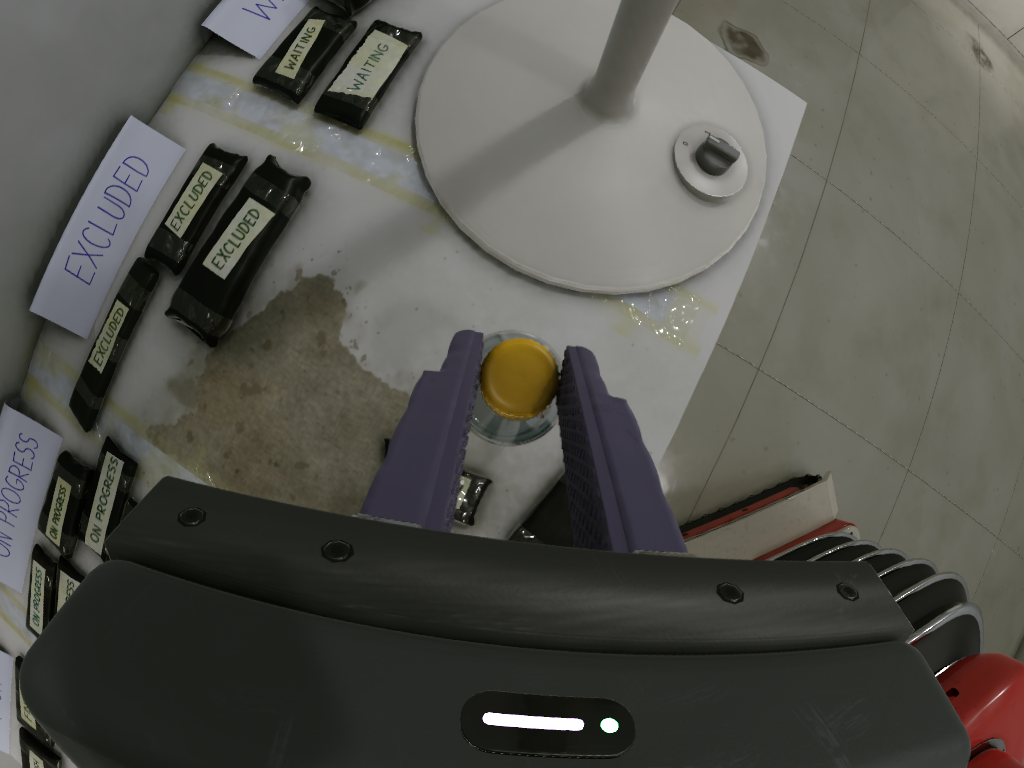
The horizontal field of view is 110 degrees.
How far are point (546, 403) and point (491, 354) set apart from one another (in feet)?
0.092

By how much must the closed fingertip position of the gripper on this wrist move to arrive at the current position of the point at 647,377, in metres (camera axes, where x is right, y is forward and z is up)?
(0.108, 0.221, -0.001)

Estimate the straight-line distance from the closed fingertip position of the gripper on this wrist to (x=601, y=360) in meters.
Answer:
0.231

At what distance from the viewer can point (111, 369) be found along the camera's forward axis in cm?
39.5

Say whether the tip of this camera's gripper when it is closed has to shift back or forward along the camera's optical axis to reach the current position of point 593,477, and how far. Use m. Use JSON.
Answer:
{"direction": "back", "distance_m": 0.085}

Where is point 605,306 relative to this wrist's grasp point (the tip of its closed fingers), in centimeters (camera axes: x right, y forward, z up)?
(7.3, 22.2, 5.7)

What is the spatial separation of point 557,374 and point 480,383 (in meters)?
0.030

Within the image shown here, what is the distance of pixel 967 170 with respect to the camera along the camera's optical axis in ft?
4.231

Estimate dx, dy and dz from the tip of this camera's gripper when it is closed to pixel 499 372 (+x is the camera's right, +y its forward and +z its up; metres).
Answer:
(-0.008, -0.007, -0.002)

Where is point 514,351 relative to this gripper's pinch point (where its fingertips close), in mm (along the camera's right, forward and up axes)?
(-2, -6, 6)

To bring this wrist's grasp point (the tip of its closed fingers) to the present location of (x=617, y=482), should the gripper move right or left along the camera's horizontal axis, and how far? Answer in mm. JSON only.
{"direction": "right", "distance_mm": 20}

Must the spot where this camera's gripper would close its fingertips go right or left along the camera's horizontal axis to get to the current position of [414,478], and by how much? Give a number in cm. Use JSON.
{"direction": "left", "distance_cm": 2.3}

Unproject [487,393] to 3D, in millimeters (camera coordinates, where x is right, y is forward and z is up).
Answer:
(-9, 200, -4)

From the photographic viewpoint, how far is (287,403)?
41.3cm

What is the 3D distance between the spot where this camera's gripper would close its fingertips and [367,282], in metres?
0.257

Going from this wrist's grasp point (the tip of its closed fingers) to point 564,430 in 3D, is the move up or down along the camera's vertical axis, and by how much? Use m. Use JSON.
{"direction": "down", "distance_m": 0.022}

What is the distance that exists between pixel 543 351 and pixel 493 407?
29 mm

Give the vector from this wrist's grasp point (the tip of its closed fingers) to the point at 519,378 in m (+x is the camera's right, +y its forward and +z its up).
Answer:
(-0.001, -0.007, -0.005)

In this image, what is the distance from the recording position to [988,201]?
1.290 metres

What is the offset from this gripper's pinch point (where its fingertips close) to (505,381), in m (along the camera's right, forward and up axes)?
(-0.006, -0.007, -0.006)
